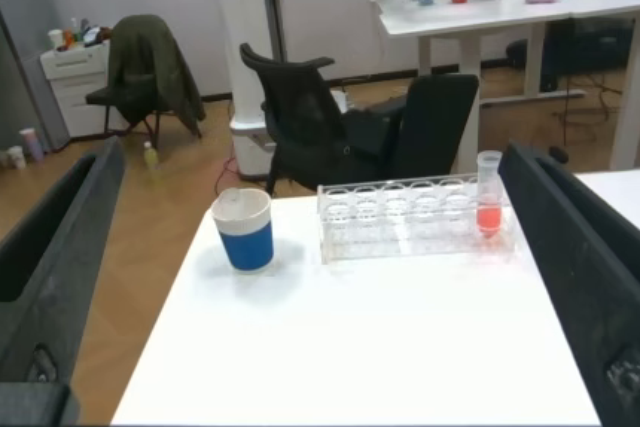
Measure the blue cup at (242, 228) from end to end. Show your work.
Physical size ≈ 10.6 cm
Endpoints: (240, 190), (245, 272)
Apparent size = √((245 - 240)² + (272 - 190)²) = 82 px
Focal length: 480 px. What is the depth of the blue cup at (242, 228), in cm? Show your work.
Distance from the camera = focal length × physical size / apparent size = 480 × 10.6 / 82 = 62.0 cm
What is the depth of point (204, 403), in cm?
46.2
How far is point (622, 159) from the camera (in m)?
1.858
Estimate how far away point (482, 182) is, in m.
0.560
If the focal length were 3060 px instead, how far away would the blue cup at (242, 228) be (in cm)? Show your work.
Distance from the camera = focal length × physical size / apparent size = 3060 × 10.6 / 82 = 395.6 cm
